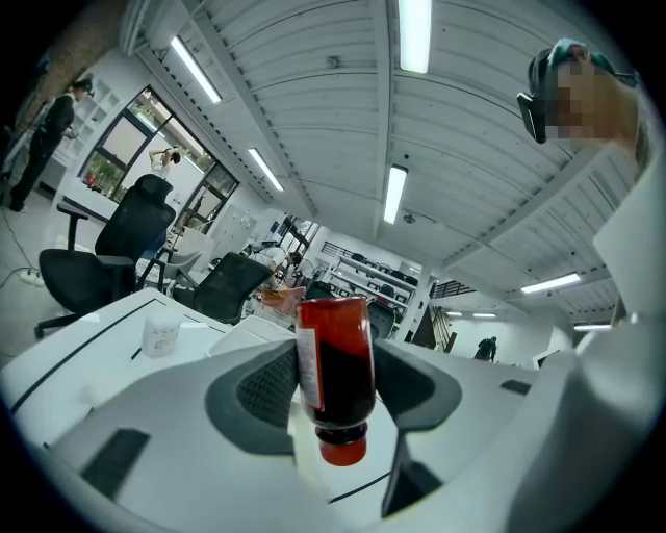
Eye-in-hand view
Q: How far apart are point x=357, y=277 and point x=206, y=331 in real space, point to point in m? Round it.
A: 3.3
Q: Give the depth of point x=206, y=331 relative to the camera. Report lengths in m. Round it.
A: 0.3
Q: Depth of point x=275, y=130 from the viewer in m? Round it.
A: 2.0
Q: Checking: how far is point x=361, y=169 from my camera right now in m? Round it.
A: 2.2
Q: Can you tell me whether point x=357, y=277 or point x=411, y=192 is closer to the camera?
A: point x=411, y=192
